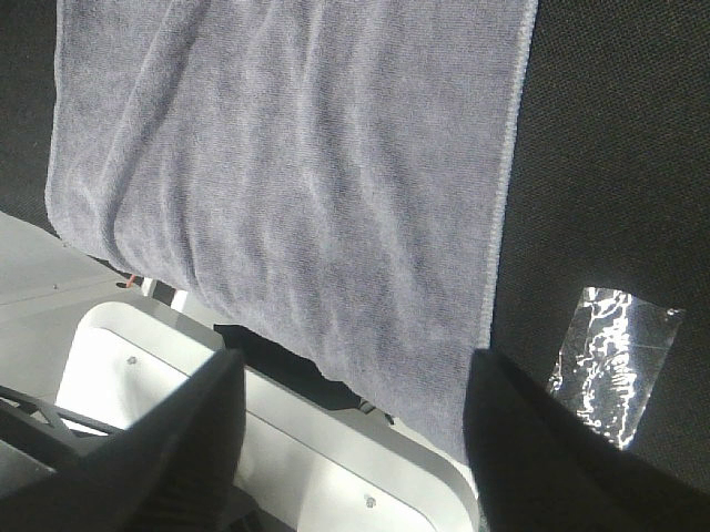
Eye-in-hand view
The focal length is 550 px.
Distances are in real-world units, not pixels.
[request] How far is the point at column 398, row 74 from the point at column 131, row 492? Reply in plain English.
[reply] Straight-line distance, the point at column 398, row 74 to the point at column 131, row 492: 25.6 centimeters.
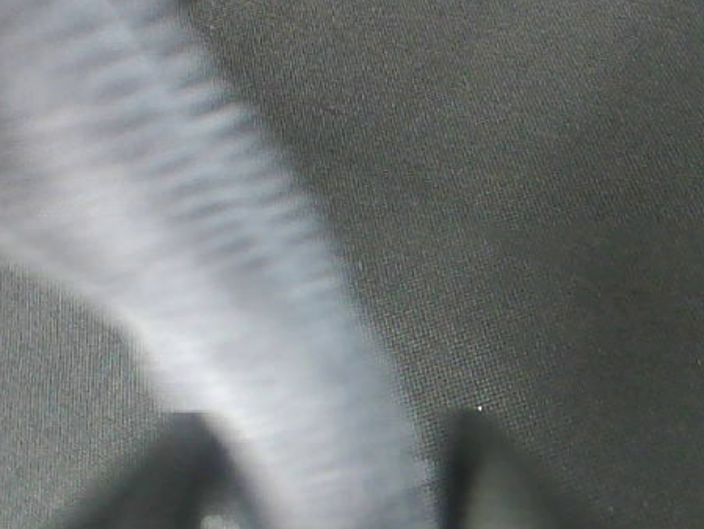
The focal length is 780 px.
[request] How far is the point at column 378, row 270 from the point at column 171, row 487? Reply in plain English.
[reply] Straight-line distance, the point at column 378, row 270 to the point at column 171, row 487: 24.1 centimeters.
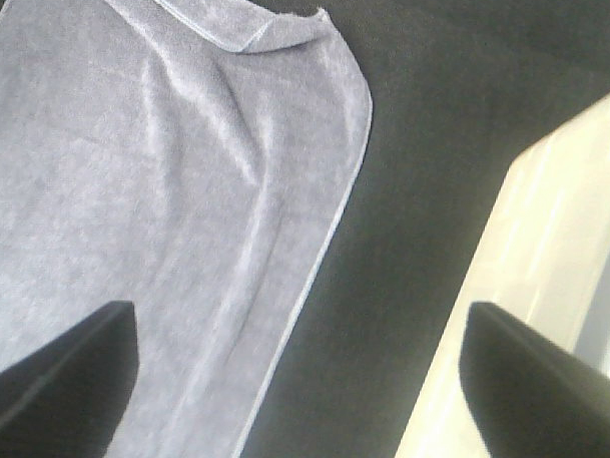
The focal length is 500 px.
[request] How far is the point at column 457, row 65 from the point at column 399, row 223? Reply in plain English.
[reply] Straight-line distance, the point at column 457, row 65 to the point at column 399, row 223: 13.2 centimeters.
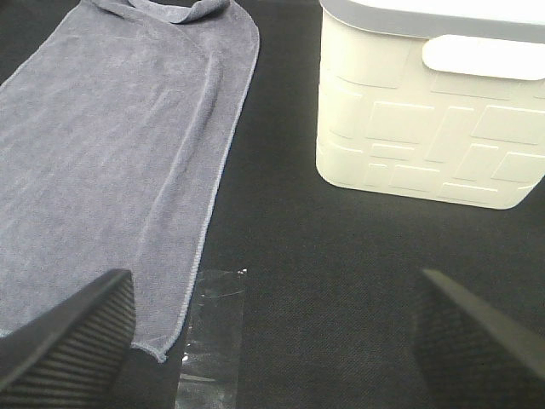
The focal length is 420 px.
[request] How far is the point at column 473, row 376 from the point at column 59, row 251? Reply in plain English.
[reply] Straight-line distance, the point at column 473, row 376 to the point at column 59, row 251: 37.9 centimeters.
